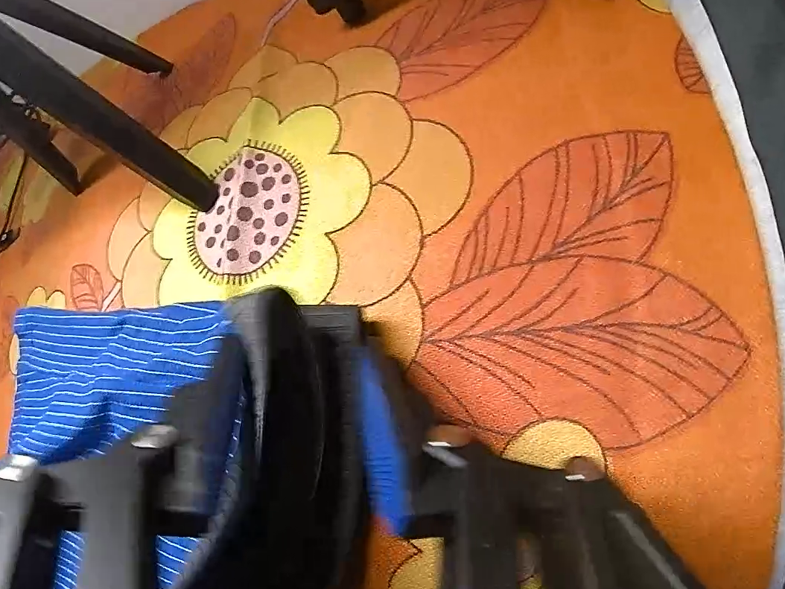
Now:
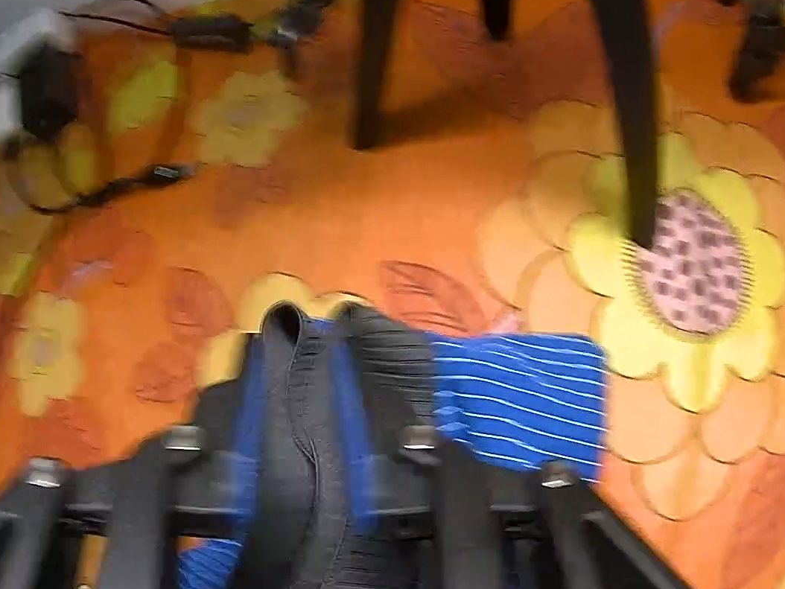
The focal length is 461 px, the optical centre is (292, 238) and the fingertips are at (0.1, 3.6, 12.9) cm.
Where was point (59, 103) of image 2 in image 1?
out of view
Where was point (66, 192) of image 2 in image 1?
out of view
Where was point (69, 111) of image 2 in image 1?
out of view
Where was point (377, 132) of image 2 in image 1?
[76, 180]
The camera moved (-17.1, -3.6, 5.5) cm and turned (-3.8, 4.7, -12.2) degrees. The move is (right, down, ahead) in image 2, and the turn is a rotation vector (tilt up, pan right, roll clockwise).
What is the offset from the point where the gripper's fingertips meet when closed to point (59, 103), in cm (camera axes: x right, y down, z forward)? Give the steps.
Match in image 1: out of view, so can't triangulate
Depth ≈ 28.5 cm
Right of the camera ≈ -16.5 cm
Down from the camera ≈ -9.5 cm
From the fingertips = (right, down, depth) − fingertips = (-16.5, -9.5, 28.5) − (0.1, 3.6, 12.9) = (-16.6, -13.1, 15.6) cm
Would closing now pinch that exact spot? no
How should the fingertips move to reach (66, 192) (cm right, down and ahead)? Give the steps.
Match in image 1: out of view, so can't triangulate
Depth ≈ 26.6 cm
Right of the camera ≈ -14.3 cm
Down from the camera ≈ -2.9 cm
From the fingertips = (right, down, depth) − fingertips = (-14.3, -2.9, 26.6) − (0.1, 3.6, 12.9) = (-14.4, -6.5, 13.7) cm
Would closing now pinch that exact spot? no
